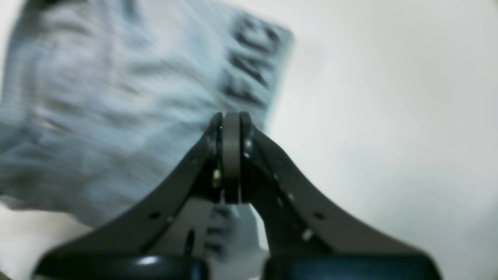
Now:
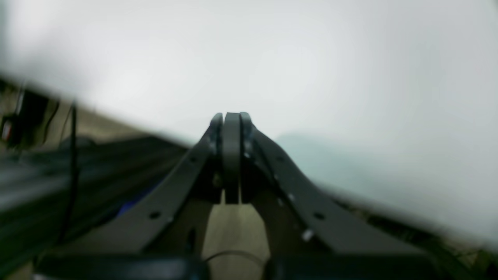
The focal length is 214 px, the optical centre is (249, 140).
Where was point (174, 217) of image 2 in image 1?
on the gripper
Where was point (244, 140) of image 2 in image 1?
on the gripper
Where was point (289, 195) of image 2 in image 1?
on the gripper
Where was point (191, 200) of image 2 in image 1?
on the gripper
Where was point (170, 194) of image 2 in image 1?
on the gripper
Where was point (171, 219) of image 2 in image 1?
on the gripper
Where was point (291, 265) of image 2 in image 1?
on the gripper
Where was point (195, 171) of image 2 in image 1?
on the gripper
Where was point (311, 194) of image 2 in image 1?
on the gripper
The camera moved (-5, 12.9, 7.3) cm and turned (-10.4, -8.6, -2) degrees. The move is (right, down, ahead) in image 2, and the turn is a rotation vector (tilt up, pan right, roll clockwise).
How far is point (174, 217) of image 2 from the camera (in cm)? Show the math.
In image 1: it moves with the camera, so can't triangulate
Estimated depth: about 5.8 cm
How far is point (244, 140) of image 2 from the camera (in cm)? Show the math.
In image 1: it moves with the camera, so can't triangulate
Estimated depth: about 9.5 cm
